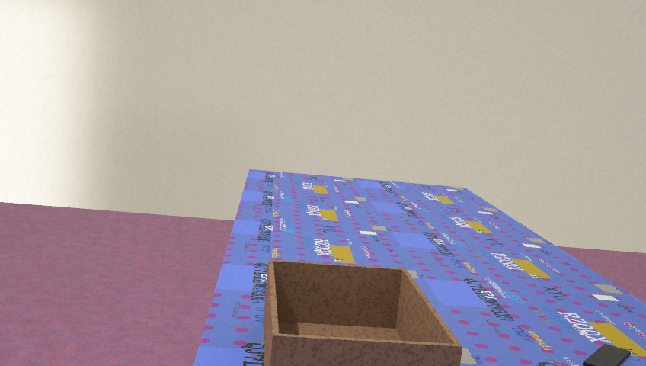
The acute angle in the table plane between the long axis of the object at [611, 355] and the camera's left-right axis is 53°.
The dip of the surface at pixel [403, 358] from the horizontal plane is 90°.
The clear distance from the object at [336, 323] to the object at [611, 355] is 19.4 cm.
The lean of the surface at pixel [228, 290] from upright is 90°.
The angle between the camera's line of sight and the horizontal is 9°.
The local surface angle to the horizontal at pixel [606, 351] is 0°.
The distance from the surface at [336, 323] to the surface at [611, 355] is 32.0 cm.
